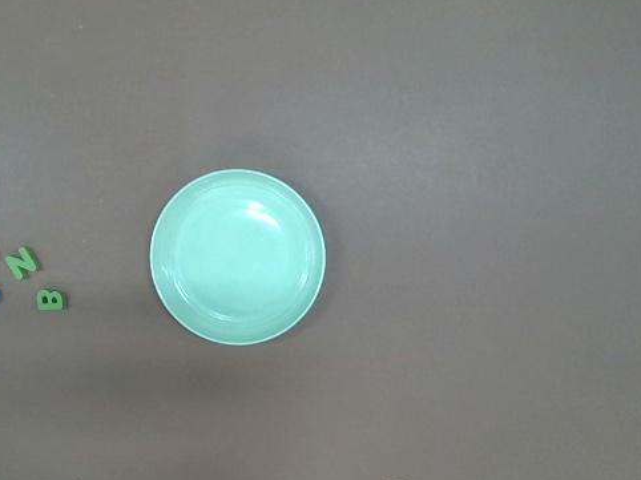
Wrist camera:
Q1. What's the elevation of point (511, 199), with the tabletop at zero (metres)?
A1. It's 0.00 metres up.

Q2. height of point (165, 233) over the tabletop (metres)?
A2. Its height is 0.02 metres.

